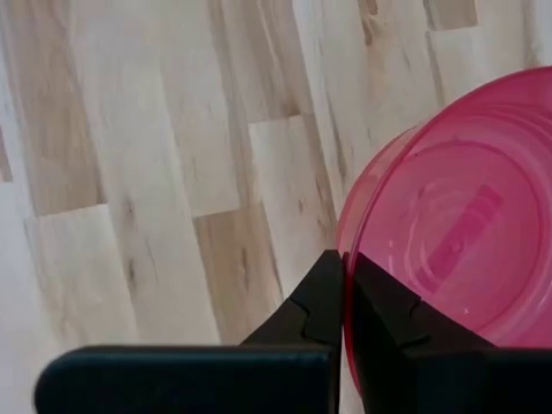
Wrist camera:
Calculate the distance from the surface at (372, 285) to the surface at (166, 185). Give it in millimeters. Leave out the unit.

174

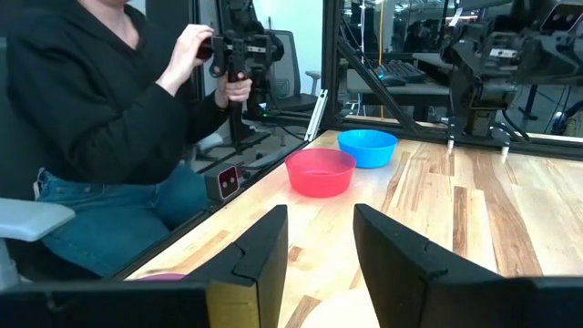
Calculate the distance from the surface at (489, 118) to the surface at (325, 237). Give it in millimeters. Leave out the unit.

500

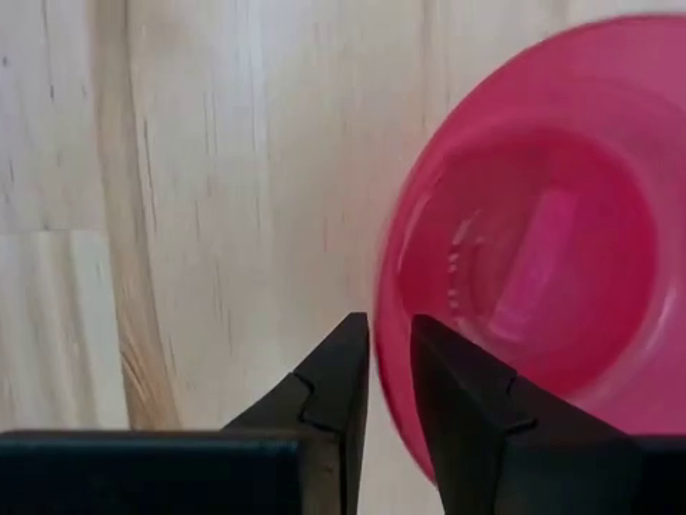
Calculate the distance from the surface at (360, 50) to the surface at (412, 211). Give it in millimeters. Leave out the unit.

47

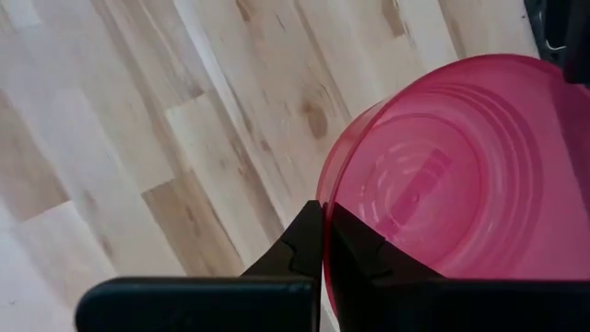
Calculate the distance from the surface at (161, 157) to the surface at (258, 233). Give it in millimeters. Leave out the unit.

100

